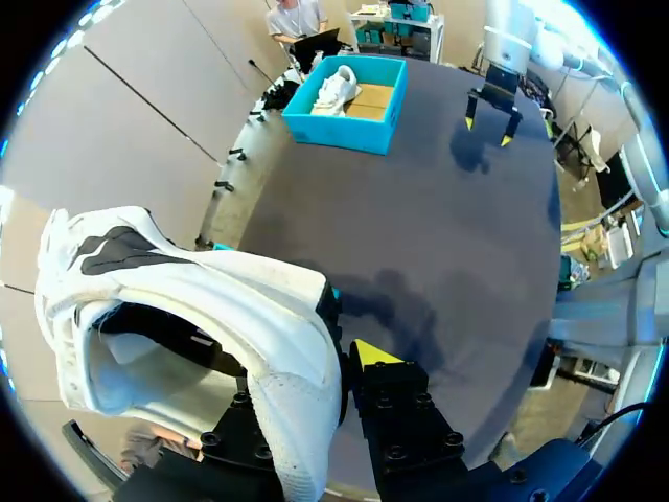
As far as I can tell, the point at (238,157) is 1685 mm from the camera.
Along the camera's viewing axis, the point at (476,311) is 457 mm out.
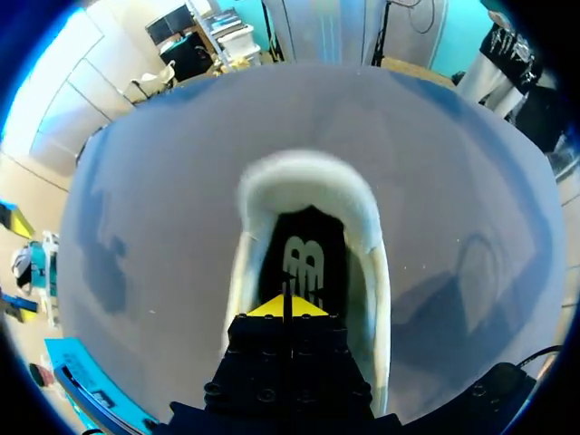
As far as I can tell, the insole @ (304,262) is 104 mm from the camera.
Along the camera's viewing axis, the point at (246,300) is 88 mm out.
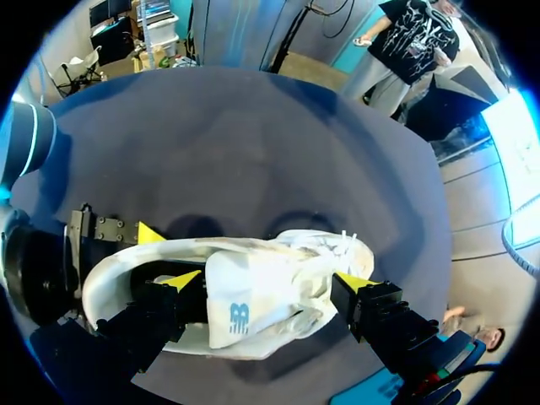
As far as I can tell, the point at (393,245) is 274 mm from the camera.
Along the camera's viewing axis, the point at (372,299) is 64 mm out.
